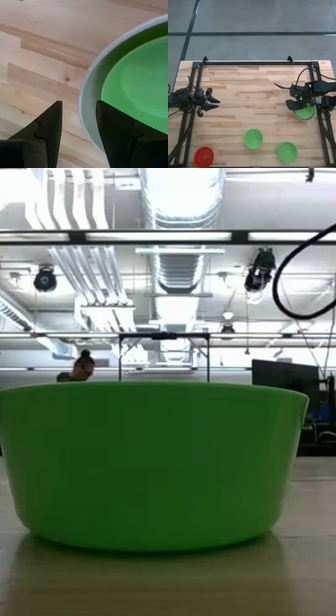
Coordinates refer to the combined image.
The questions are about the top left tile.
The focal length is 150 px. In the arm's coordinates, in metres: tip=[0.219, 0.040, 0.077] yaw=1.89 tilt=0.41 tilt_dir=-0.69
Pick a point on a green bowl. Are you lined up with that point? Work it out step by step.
Green bowl: pixel (161, 80)
Going straight down, the gripper lands at: (87, 96)
Offset right in the image ≈ 0.065 m
Offset up in the image ≈ -0.010 m (measured parallel to the ground, though from here the point appears above the landing spot)
Image right, in the arm's axes = (cos(yaw), sin(yaw)) = (cos(1.89), sin(1.89)) = (-0.314, 0.949)
Image up, in the arm's axes = (-sin(yaw), cos(yaw)) = (-0.949, -0.314)
Move = offset right · image right + offset up · image up = 0.065 · (-0.314, 0.949) + (-0.010) · (-0.949, -0.314) = (-0.011, 0.065) m
New position = tip + move = (0.219, 0.040) + (-0.011, 0.065) = (0.208, 0.105) m
Length of the move = √((-0.011)² + 0.065²) = 0.066 m
Lined up (within 0.02 m)? 0.066 ≥ 0.02, so no
